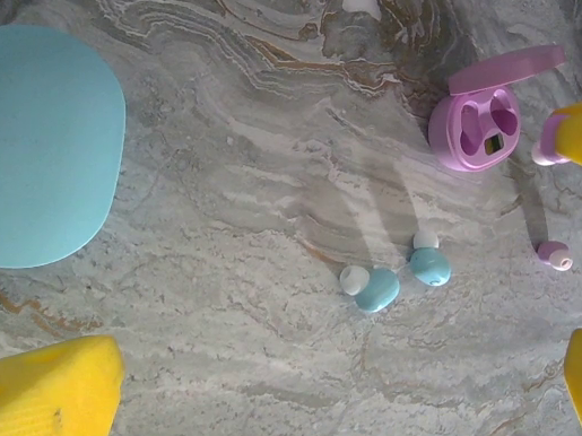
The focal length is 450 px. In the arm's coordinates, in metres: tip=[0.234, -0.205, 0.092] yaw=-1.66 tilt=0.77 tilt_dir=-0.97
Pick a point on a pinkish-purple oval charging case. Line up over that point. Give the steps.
Pinkish-purple oval charging case: at (476, 121)
Spot straight below the gripper: (207, 293)
Error right in the picture ~ 0.127 m
Error up in the picture ~ 0.071 m
Picture right, in the arm's axes = (cos(yaw), sin(yaw)) = (cos(-1.66), sin(-1.66)) = (-0.089, -0.996)
Picture up, in the arm's axes = (-sin(yaw), cos(yaw)) = (0.996, -0.089)
Move = error right * picture right + error up * picture up = 0.127 * (-0.089, -0.996) + 0.071 * (0.996, -0.089) = (0.059, -0.133) m
Goal = tip + move = (0.234, -0.205) + (0.059, -0.133) = (0.293, -0.338) m
Distance to move = sqrt(0.059**2 + (-0.133)**2) = 0.145 m
Lined up before the move (within 0.02 m)? 0.145 >= 0.02, so no
